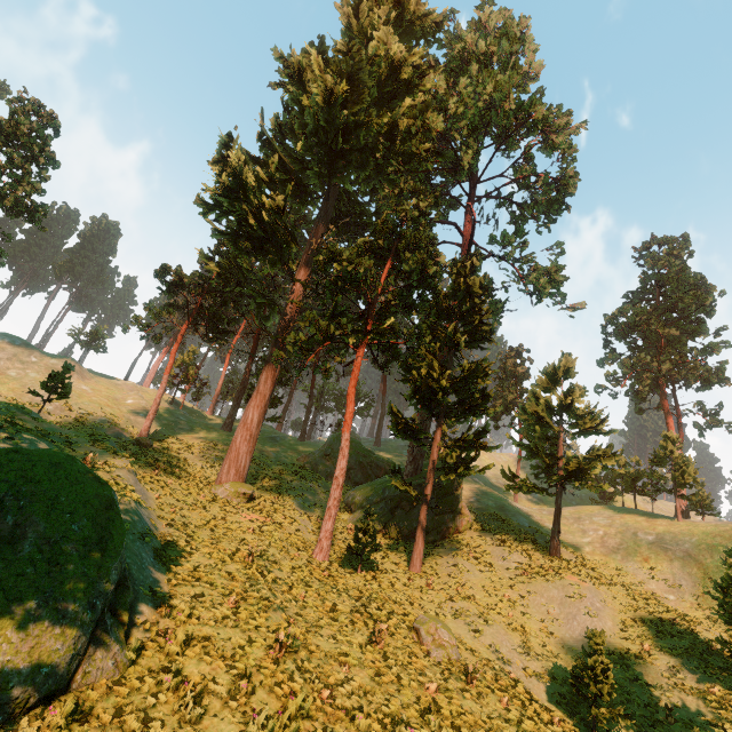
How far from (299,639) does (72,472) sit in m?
9.07

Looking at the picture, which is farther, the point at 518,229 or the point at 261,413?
the point at 518,229

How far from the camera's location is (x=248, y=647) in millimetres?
10859

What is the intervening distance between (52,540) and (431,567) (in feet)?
69.2

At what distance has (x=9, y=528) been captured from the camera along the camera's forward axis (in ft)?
28.5

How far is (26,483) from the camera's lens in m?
9.35

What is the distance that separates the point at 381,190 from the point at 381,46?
11964mm

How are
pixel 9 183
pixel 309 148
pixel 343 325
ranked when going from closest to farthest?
pixel 343 325, pixel 309 148, pixel 9 183

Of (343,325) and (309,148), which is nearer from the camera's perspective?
(343,325)

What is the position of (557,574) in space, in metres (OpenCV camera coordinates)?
(12.62, 13.75, 24.11)

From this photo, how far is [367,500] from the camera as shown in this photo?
30.2 meters

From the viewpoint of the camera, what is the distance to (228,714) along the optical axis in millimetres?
8852

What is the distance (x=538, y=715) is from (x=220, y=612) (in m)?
12.0

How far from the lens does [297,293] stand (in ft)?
103

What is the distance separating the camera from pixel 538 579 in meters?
23.4

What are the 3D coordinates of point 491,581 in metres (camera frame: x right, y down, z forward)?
(7.93, 13.66, 23.19)

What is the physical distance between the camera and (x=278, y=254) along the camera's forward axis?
29375 millimetres

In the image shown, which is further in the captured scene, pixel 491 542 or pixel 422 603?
pixel 491 542

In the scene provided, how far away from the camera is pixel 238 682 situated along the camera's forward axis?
9516mm

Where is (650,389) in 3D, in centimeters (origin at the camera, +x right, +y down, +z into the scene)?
(4009, 331, 5162)

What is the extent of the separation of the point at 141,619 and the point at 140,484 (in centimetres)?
1089

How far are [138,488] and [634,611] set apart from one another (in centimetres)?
2875

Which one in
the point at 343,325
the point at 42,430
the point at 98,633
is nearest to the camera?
the point at 98,633
